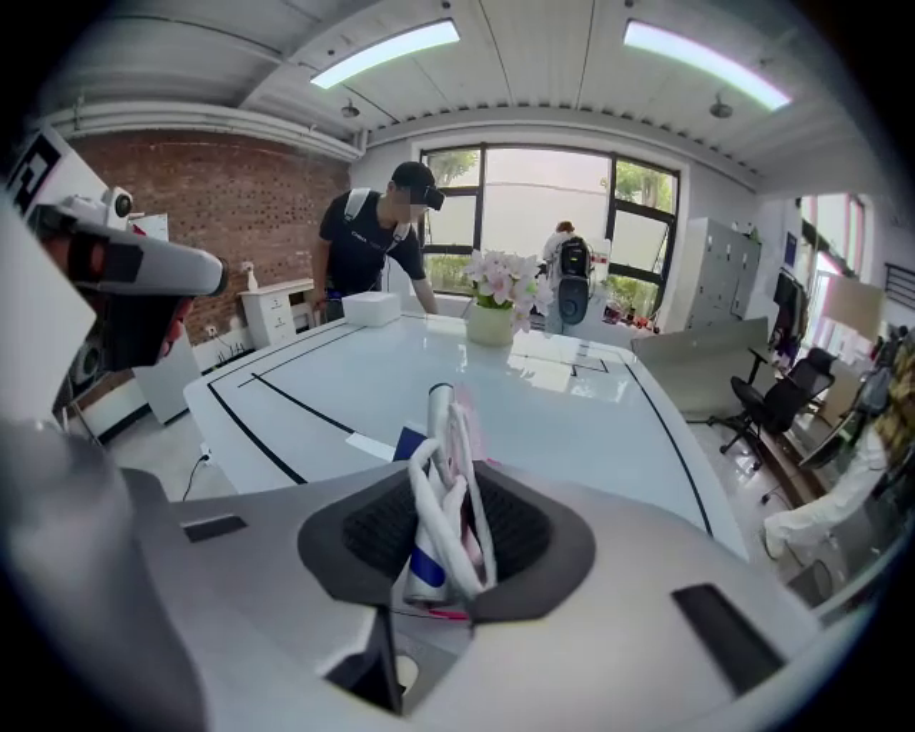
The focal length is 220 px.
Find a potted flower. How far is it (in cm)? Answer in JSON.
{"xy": [509, 288], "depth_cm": 37.7}
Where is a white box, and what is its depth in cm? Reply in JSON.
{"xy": [366, 309], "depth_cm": 52.7}
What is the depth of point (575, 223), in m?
2.32
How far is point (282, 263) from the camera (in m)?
2.17
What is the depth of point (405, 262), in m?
1.06
